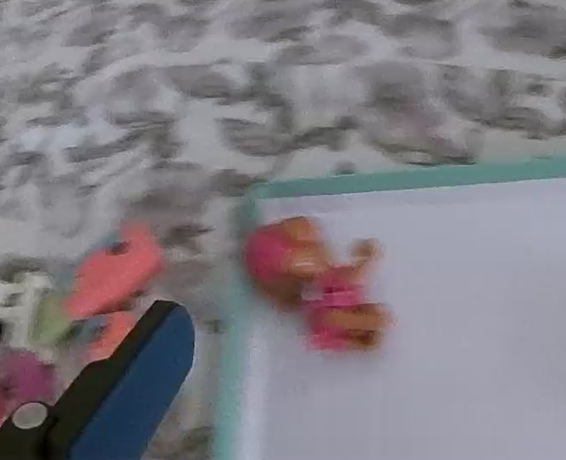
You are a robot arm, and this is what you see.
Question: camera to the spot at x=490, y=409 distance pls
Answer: 217 mm

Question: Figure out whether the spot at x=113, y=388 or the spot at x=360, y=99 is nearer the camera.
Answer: the spot at x=113, y=388

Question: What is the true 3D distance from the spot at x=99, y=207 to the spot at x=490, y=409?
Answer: 278 mm

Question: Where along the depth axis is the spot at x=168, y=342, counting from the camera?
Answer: 106 mm

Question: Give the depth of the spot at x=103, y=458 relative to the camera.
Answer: 81 mm

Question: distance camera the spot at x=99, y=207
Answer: 355 mm

